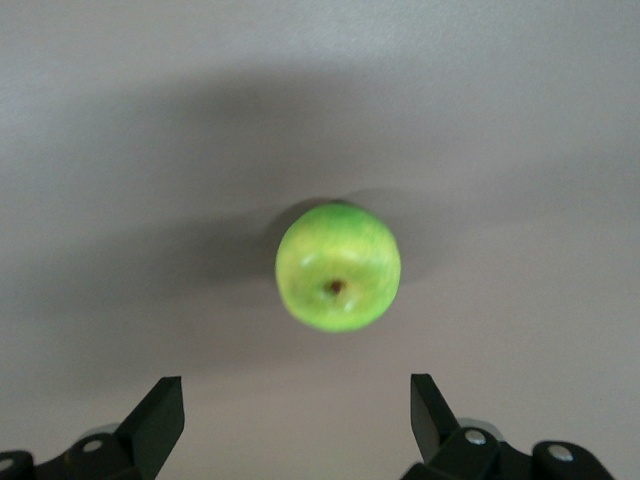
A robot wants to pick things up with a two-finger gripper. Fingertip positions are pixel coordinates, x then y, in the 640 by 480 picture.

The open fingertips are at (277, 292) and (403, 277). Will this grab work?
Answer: Yes

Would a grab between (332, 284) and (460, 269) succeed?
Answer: No

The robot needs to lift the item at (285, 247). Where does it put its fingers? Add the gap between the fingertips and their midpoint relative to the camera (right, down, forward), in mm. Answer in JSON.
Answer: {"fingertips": [[272, 269], [403, 256]], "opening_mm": 90, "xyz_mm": [10, 15, 265]}

